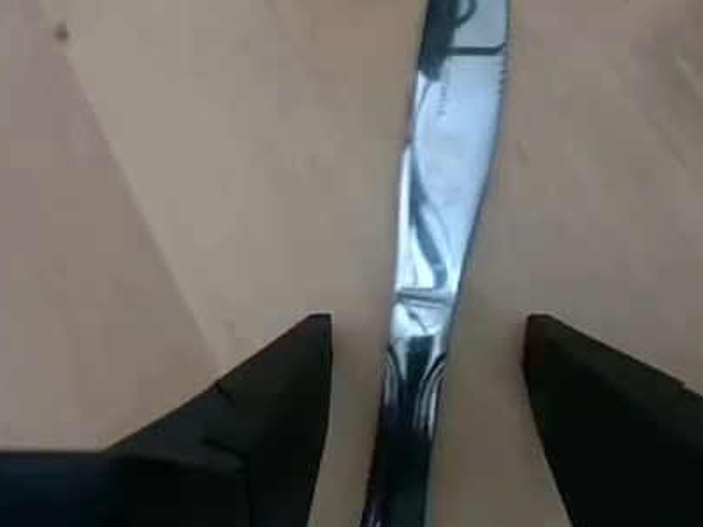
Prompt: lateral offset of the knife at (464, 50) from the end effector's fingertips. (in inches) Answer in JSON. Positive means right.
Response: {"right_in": 0.3}

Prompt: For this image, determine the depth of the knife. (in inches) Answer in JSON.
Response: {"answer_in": 4.8}

